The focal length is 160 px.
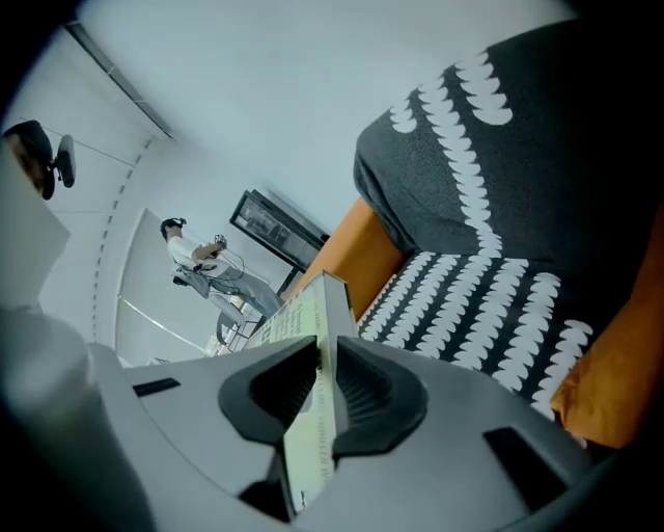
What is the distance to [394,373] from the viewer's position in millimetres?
59

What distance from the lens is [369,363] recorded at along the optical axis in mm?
70

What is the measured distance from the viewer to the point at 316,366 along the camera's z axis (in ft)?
0.347

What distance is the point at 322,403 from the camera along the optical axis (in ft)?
0.300

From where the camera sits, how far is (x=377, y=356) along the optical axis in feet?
0.240

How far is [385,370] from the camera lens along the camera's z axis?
6.3 cm

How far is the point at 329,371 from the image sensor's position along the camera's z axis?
100 millimetres

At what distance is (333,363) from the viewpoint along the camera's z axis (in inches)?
4.02
